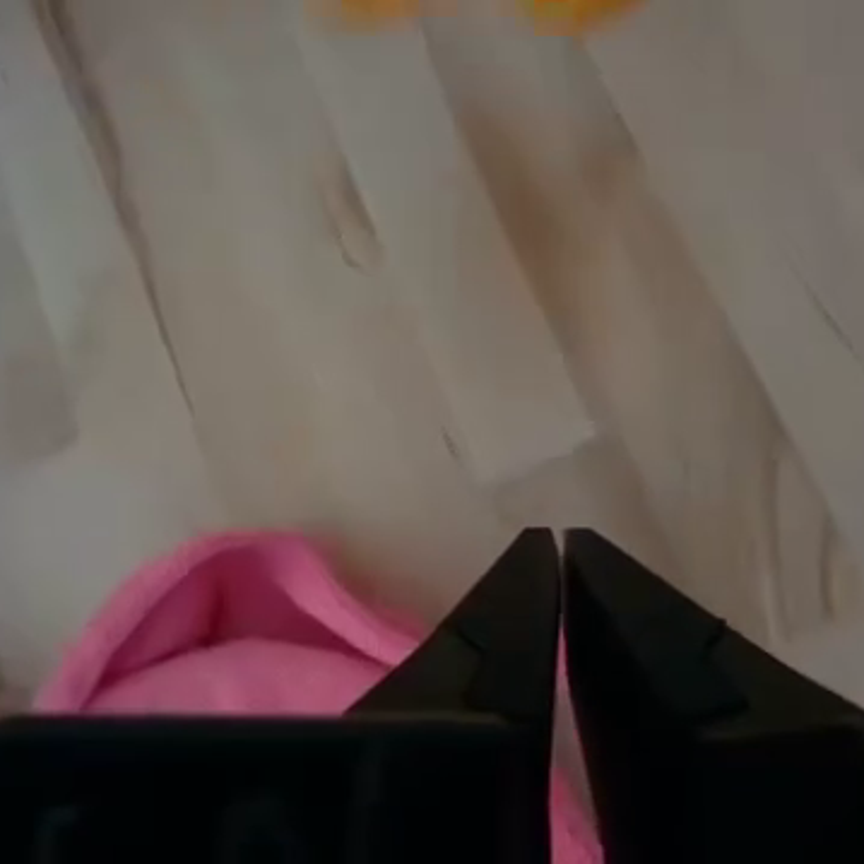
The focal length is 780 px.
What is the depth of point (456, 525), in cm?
25.6
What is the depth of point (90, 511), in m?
0.292
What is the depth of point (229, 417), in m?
0.282
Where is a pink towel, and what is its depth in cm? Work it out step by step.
Location: (232, 634)
Edge pixels: (90, 624), (393, 624)
Size in pixels = 393 - 90 = 303 px
Real size: about 9.3 cm
Depth = focal length * real size / size in pixels = 780 * 9.3 / 303 = 23.9 cm
